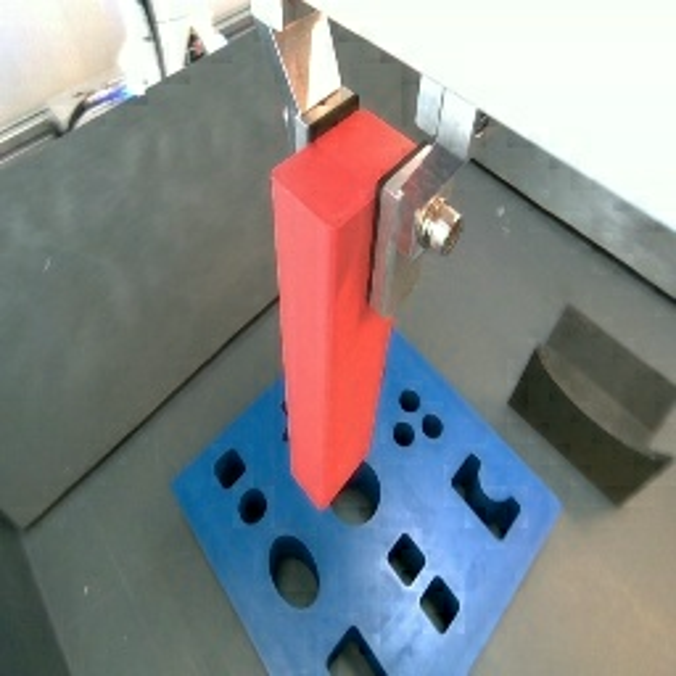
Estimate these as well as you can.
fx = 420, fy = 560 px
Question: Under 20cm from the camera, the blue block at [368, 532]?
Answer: no

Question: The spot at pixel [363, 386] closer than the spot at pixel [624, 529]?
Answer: yes

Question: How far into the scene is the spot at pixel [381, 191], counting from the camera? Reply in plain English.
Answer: Looks like 11.9cm.

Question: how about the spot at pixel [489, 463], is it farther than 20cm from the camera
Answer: yes

